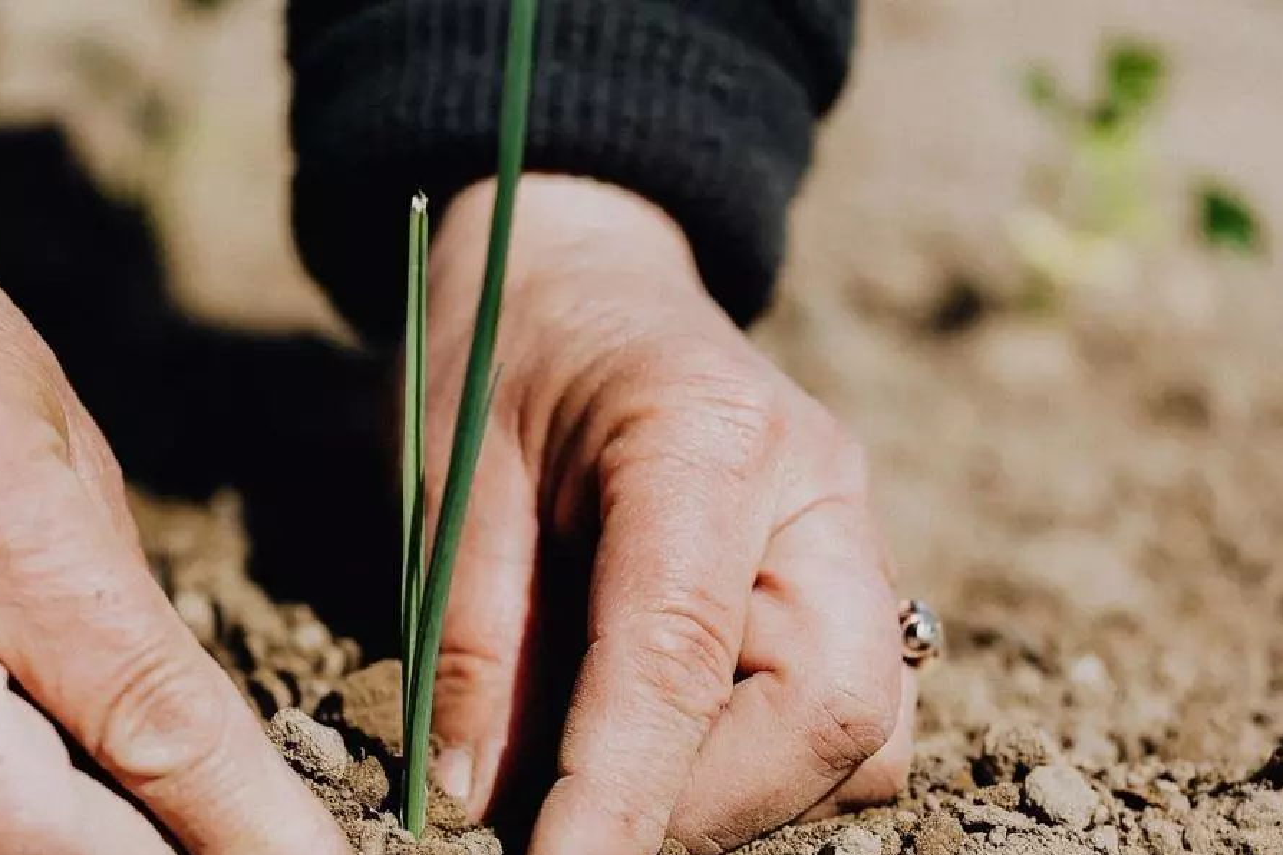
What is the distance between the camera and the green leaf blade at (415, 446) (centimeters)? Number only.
37.0
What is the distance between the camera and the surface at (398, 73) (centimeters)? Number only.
50.9
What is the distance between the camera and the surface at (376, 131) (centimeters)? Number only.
50.9
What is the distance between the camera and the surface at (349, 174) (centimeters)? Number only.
52.0
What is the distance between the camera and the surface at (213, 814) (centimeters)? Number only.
35.6
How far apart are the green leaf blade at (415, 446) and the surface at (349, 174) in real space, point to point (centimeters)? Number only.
16.5
